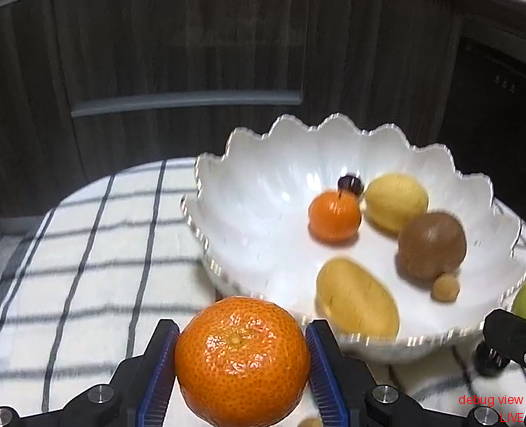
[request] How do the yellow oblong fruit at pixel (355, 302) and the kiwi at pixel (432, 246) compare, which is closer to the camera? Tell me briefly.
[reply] The yellow oblong fruit, it seems.
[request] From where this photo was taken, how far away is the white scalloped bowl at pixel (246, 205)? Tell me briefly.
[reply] Estimated at 32.8 cm.
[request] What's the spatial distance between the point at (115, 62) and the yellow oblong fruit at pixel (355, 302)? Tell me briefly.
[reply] About 77.9 cm.
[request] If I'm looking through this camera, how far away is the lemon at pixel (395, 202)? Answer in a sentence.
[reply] It's about 29.9 cm away.
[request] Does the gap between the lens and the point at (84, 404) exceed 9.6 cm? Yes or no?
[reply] no
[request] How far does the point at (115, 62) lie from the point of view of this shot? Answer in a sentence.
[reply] The depth is 73.0 cm.
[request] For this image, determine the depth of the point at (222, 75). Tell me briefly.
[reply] 79.3 cm or so.
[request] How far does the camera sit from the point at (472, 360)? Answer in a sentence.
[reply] It's roughly 22.1 cm from the lens.
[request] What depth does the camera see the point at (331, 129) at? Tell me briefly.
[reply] Roughly 38.5 cm from the viewpoint.
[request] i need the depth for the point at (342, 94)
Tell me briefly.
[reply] Looks like 84.8 cm.
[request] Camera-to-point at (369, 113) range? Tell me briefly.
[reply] Looks like 88.5 cm.
